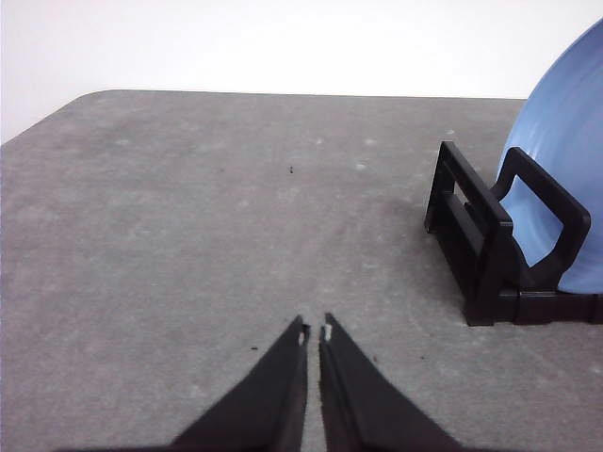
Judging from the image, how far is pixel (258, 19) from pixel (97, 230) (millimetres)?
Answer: 437
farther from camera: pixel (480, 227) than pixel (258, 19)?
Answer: No
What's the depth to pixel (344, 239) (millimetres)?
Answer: 357
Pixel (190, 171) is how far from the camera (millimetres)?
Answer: 461
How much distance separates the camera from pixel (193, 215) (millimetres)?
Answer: 387
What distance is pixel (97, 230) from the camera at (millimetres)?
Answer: 366
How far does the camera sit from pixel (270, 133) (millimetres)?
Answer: 558
